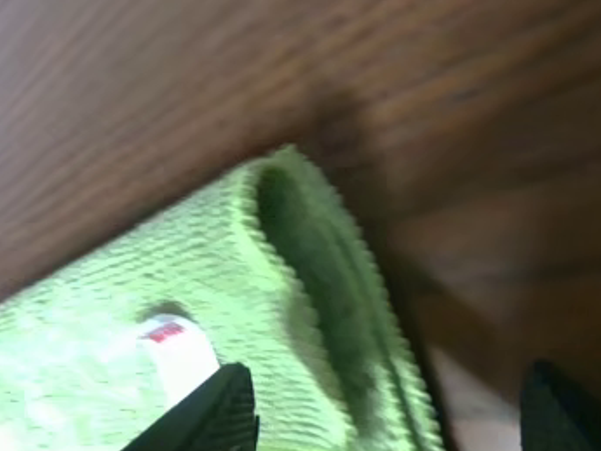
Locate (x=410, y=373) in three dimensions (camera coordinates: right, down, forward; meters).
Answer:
(0.021, 0.028, 0.105)

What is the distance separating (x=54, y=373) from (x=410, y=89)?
0.428ft

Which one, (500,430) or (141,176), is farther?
(141,176)

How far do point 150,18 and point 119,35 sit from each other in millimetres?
17

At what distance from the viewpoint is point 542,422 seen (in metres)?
0.08

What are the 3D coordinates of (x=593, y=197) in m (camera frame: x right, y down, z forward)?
(0.047, -0.004, 0.085)

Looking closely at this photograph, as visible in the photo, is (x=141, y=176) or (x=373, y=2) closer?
(x=373, y=2)

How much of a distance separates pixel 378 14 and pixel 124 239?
74mm

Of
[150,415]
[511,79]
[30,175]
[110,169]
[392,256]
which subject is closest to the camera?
[511,79]

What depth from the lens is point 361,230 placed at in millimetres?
118

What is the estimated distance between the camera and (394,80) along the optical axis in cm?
10.9

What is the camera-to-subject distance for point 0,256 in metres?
0.25

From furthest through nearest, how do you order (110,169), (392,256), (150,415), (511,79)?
(110,169) → (150,415) → (392,256) → (511,79)

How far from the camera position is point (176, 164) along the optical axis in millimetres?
160

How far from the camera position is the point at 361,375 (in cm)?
10.8

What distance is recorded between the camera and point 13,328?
0.585 ft

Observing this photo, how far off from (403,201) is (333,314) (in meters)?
0.03

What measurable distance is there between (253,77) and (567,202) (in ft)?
0.26

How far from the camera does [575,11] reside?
8.4cm

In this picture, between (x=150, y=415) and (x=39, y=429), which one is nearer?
(x=150, y=415)

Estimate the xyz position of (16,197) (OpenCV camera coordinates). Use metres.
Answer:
(-0.107, -0.011, 0.232)

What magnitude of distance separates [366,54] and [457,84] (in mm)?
22

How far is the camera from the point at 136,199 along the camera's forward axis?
17.5 cm
